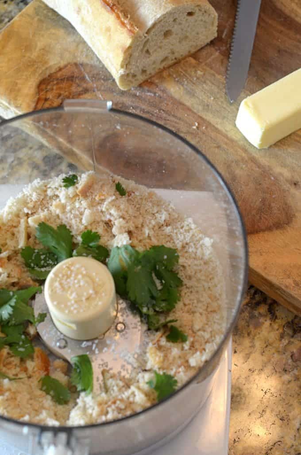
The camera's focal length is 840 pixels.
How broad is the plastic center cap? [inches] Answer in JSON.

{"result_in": 1.8}

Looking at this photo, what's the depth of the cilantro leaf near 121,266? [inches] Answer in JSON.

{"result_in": 23.5}

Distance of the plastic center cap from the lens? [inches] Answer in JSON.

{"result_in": 22.3}

